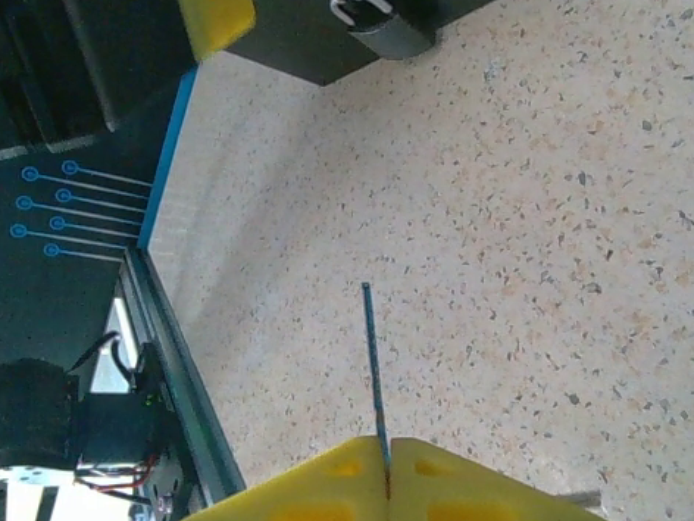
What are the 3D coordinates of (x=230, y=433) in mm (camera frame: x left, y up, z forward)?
(82, -121, 411)

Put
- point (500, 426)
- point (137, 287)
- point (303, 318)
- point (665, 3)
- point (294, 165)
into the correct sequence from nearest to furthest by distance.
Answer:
point (665, 3) < point (500, 426) < point (303, 318) < point (294, 165) < point (137, 287)

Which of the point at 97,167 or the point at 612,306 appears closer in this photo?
the point at 612,306

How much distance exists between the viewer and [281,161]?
0.407 m

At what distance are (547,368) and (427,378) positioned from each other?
6.3cm

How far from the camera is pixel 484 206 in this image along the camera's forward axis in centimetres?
23.2

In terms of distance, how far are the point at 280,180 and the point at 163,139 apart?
0.398m

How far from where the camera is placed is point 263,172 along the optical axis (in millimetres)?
429

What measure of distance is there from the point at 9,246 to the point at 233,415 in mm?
465

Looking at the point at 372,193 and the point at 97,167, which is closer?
the point at 372,193

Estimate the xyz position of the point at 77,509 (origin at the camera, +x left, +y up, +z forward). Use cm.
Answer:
(36.5, -33.8, 80.0)

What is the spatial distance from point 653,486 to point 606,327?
1.87 inches

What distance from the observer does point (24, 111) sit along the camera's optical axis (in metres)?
0.195

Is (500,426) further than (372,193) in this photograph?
No

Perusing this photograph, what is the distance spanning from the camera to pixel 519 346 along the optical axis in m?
0.206

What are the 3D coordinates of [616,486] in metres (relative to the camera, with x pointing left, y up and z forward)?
(-0.081, -0.067, 0.167)

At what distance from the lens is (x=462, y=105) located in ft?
0.828

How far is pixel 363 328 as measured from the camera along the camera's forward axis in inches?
11.46

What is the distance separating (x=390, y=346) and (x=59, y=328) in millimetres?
656

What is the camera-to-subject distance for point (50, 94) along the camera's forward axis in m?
0.195

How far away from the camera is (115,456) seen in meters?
0.485

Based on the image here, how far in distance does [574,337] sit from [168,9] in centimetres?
17.3

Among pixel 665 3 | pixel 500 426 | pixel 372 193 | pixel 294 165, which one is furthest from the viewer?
pixel 294 165
